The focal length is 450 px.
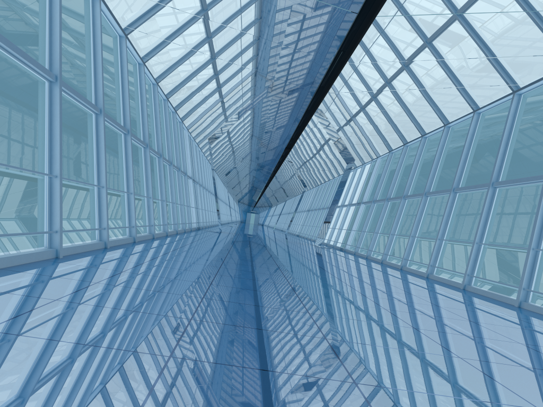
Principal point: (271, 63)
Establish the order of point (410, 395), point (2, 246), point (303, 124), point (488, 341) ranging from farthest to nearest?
point (2, 246), point (303, 124), point (488, 341), point (410, 395)

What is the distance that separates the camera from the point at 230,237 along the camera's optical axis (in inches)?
694

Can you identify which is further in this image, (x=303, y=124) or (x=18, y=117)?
(x=18, y=117)

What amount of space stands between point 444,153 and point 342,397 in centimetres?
3444

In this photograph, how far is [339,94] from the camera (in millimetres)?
9987

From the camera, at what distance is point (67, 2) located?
37819 millimetres

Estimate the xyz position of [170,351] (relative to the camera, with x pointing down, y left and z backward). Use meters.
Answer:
(1.61, 0.56, -2.51)

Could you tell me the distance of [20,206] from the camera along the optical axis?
27.4m

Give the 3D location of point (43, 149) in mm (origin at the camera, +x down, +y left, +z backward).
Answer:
(5451, 14423, -28432)

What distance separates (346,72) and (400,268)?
25.4ft

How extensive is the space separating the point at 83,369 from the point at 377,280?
7672 millimetres

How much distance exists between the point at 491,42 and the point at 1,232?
101 feet

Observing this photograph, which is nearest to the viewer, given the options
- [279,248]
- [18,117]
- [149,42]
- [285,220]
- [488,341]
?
[488,341]

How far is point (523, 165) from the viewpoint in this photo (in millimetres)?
34763

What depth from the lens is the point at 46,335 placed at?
2485 millimetres

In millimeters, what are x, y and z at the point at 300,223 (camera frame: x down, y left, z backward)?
(14088, -2540, -39452)

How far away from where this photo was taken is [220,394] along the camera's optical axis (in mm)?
2014

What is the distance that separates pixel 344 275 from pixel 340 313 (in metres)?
4.55

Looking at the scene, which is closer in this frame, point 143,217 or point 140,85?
point 140,85

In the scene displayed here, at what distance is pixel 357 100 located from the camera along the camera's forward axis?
34.8 ft

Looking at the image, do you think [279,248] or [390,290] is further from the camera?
[279,248]

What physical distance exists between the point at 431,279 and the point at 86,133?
2195 cm

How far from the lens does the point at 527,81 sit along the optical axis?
9919 millimetres
